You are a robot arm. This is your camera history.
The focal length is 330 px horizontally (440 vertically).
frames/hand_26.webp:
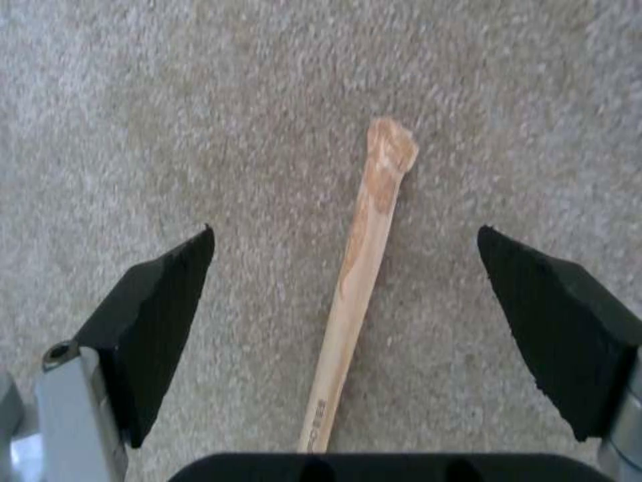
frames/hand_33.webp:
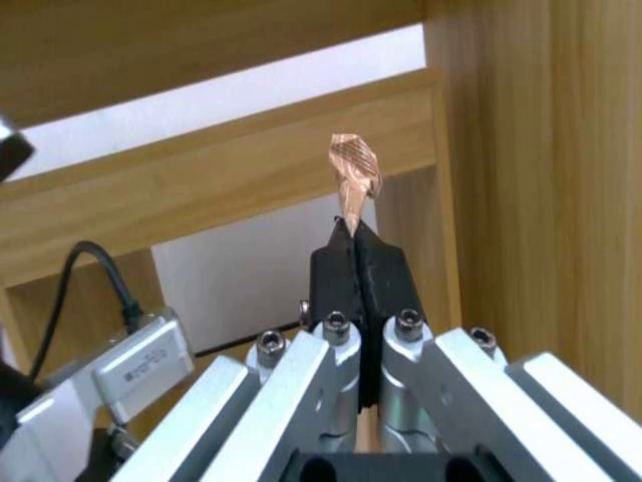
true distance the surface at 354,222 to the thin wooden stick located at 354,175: 16 mm
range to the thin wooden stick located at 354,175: 140 mm
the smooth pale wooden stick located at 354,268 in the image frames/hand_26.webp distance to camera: 154 mm
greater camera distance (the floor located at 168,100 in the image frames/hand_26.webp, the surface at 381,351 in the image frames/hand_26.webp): the floor located at 168,100 in the image frames/hand_26.webp
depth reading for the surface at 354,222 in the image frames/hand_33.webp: 136 mm
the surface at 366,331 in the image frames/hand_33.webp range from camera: 101 mm
